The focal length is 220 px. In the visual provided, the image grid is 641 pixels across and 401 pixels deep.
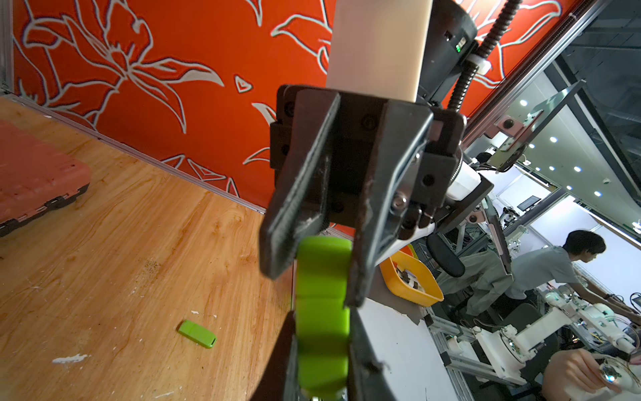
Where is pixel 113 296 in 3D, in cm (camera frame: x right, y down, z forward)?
(-31.1, 14.2, 33.0)

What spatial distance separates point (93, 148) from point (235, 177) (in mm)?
304

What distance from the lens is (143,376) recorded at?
0.960ft

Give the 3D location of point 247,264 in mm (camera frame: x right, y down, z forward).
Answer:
(-173, 148, 502)

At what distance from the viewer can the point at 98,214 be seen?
0.397m

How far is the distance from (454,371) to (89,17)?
1206 millimetres

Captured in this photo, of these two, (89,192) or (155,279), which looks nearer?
(155,279)

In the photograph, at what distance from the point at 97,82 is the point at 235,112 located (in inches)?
11.96

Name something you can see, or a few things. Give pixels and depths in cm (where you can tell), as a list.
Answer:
- red case (35, 174)
- drive (323, 313): 7.8 cm

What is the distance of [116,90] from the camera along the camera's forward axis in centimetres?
52.8

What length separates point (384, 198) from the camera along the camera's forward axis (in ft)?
0.269

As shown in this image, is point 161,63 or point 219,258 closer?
point 219,258

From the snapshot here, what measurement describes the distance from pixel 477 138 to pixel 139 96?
0.901 meters

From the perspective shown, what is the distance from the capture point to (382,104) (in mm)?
116

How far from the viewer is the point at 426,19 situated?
116 millimetres

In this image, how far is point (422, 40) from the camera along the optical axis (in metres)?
0.118

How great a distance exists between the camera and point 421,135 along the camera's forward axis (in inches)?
3.87
